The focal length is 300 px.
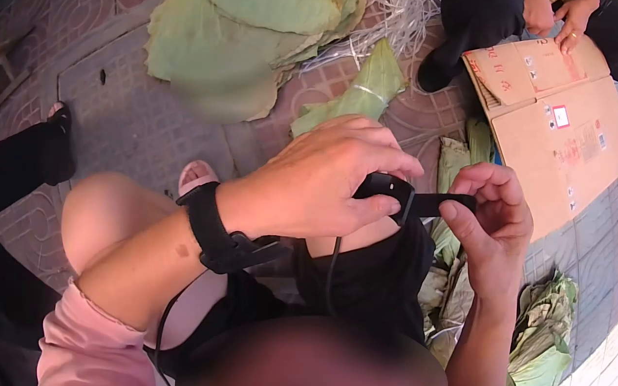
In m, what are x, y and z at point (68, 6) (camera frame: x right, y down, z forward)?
(-0.948, -0.709, 0.713)

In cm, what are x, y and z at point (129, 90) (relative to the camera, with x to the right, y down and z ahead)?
(-51.1, -28.6, 70.8)

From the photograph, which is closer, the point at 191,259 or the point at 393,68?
the point at 191,259

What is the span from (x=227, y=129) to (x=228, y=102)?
0.216 feet

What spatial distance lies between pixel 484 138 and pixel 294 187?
66.6 cm

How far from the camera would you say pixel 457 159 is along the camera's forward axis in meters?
0.680

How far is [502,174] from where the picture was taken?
0.677 feet

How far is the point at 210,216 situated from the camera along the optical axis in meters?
0.181

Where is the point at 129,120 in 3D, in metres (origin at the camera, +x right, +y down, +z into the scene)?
(-0.499, -0.195, 0.711)

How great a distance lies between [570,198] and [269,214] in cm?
65.5

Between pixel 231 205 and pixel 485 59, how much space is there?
0.552 meters

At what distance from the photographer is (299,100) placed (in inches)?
27.95

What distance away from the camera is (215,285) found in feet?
1.201

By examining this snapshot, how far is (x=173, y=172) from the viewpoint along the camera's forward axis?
2.303 feet

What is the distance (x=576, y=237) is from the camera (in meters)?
0.778

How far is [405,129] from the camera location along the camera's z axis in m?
0.722

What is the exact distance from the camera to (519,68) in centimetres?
46.7

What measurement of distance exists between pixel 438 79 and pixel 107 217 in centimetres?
75.8

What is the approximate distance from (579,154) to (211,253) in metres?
0.750
